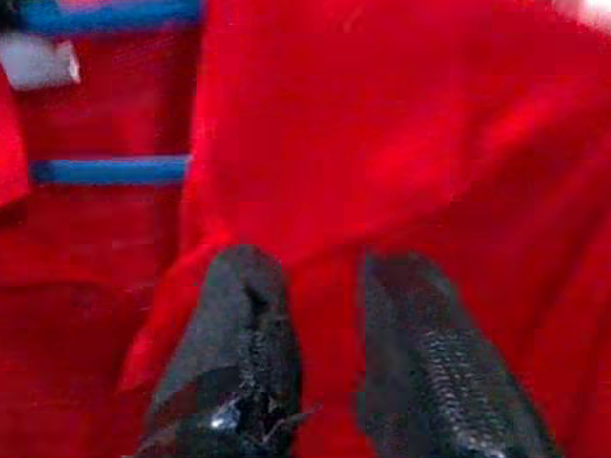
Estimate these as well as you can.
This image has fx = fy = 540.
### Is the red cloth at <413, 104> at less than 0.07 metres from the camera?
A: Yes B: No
B

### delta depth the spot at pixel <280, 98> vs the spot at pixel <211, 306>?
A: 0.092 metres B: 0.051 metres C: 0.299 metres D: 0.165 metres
B

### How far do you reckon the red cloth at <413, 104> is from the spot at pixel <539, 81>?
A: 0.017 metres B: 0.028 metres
B

